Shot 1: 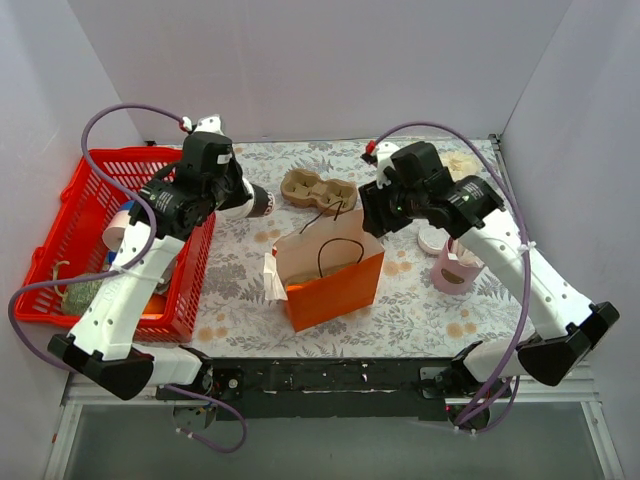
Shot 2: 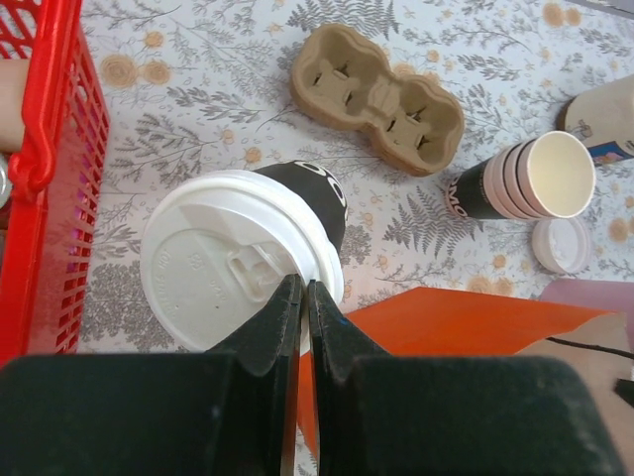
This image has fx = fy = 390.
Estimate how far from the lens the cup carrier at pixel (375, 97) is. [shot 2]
17.4 inches
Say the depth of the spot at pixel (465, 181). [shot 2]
19.0 inches
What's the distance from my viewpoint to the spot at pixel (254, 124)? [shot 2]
18.5 inches
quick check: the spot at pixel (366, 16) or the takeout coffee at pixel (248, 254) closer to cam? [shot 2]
the takeout coffee at pixel (248, 254)
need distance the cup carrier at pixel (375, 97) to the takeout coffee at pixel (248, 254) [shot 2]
13.9 inches
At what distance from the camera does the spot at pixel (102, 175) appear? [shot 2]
16.7 inches
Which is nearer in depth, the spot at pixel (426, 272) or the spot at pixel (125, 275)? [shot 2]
the spot at pixel (125, 275)
